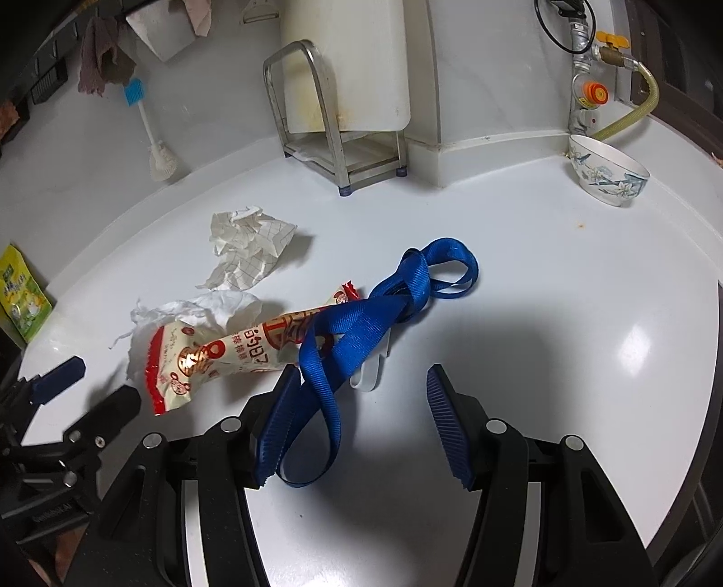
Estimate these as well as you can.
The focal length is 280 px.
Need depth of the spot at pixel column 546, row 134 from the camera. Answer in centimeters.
27.8 cm
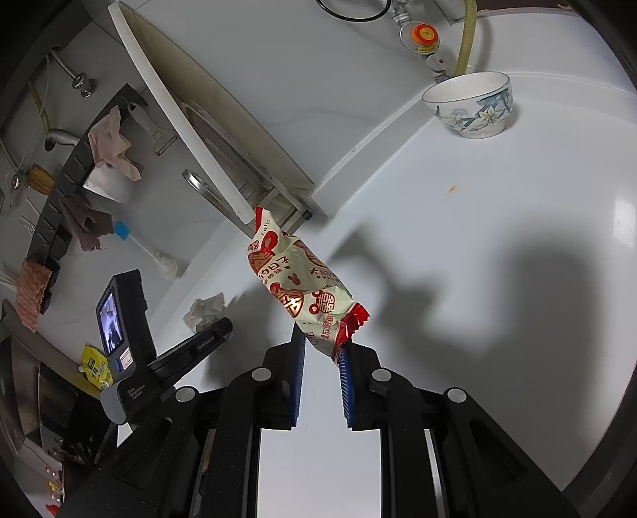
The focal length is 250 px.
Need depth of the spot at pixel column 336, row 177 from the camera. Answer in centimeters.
28.1 cm
